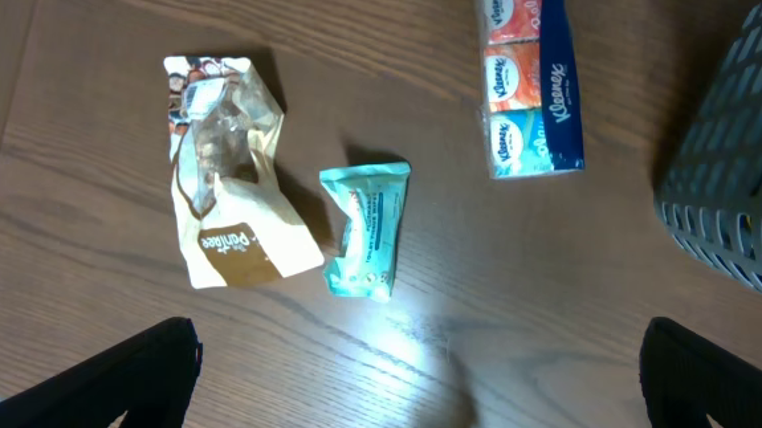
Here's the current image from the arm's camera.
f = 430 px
Prompt: If x-coordinates increased from the right edge toward the left edge, would the plastic packet at (x=533, y=100) have a higher x-coordinate than the small teal soft packet at (x=365, y=188)?
A: no B: yes
Response: A

Prompt: Cropping away the half of the image with the plastic packet at (x=533, y=100), which half would be kept, left or right?
A: left B: right
Response: A

